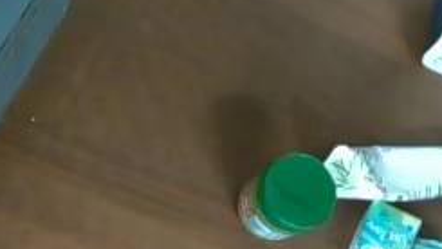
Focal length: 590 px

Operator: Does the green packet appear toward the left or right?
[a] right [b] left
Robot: a
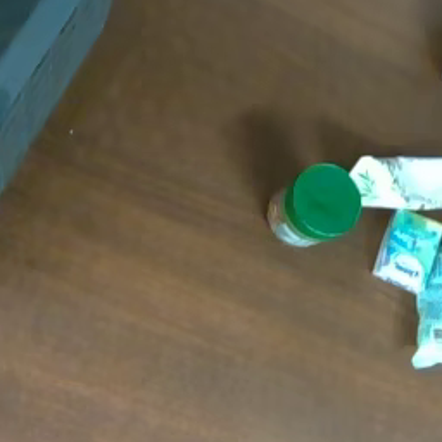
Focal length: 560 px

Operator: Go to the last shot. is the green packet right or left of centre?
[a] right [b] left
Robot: a
